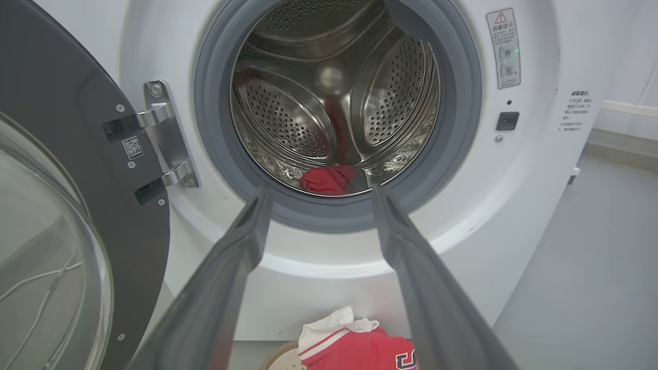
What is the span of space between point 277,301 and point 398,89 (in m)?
0.579

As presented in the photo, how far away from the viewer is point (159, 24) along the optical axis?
25.9cm

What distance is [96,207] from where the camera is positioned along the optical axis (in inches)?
9.30

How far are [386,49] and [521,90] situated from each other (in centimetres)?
40.4

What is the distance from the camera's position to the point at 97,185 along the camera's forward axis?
235mm

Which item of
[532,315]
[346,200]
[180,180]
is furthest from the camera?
[532,315]

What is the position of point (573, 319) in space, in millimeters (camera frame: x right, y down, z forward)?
(569, 322, 549)

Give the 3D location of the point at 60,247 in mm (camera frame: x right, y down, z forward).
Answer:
(-238, 61, 217)

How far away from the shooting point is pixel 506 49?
26.2cm

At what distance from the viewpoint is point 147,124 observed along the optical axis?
0.276 m

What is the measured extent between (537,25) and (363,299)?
449mm

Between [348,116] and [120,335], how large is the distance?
620mm

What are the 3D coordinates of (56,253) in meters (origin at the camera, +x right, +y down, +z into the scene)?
(-0.241, 0.066, 0.216)

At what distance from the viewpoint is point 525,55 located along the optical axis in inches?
10.39

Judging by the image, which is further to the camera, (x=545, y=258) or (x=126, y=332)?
(x=545, y=258)

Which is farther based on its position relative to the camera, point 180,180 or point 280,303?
point 280,303

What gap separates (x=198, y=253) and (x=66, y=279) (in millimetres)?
176

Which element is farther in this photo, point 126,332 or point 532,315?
point 532,315

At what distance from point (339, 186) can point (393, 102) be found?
301 millimetres

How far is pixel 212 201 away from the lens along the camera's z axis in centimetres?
37.2

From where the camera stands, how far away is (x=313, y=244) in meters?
0.412

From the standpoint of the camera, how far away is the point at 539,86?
27.4cm

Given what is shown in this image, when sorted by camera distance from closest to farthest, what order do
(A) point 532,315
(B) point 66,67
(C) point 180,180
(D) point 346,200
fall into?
1. (B) point 66,67
2. (C) point 180,180
3. (D) point 346,200
4. (A) point 532,315
